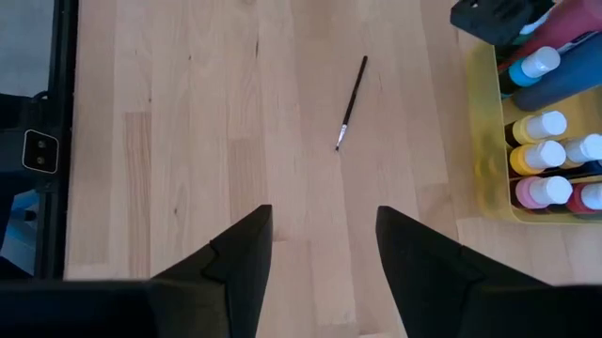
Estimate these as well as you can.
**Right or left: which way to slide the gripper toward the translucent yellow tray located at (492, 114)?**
Right

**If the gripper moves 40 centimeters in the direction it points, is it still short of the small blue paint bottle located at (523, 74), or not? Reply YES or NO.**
NO

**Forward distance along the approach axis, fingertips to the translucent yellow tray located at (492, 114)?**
26.9 centimeters

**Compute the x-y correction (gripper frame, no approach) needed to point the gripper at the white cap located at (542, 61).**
Right by 24.8 centimeters and up by 4.8 centimeters

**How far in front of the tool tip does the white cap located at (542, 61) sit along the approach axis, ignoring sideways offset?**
24.8 centimeters

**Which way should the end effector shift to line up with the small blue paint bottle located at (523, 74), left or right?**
Right

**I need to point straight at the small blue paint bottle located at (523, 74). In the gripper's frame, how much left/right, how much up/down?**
Right by 24.3 centimeters and up by 3.4 centimeters

